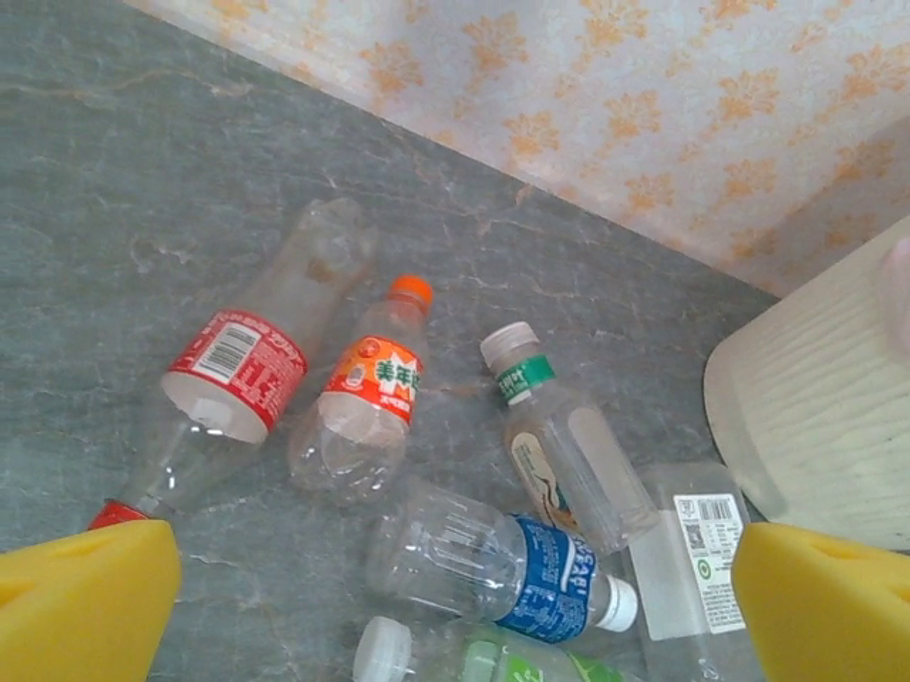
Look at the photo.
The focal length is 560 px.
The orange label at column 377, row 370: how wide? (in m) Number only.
0.046
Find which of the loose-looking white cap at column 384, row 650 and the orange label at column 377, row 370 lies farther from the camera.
orange label
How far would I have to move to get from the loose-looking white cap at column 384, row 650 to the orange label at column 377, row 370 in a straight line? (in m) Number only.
0.142
